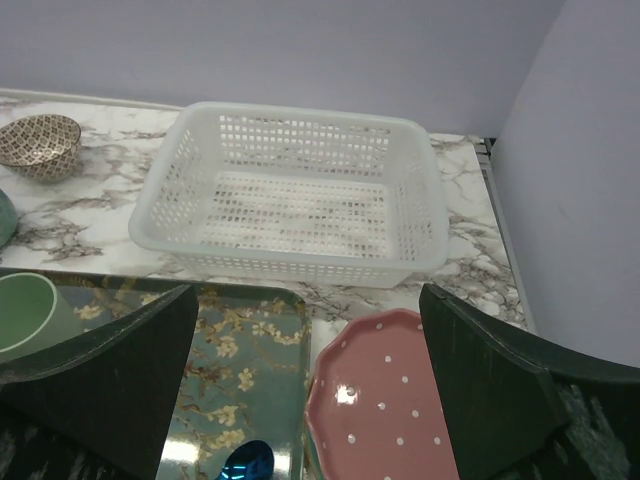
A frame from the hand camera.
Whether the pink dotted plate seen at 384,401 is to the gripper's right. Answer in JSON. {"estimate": true}
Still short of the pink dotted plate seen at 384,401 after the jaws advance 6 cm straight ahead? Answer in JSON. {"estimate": false}
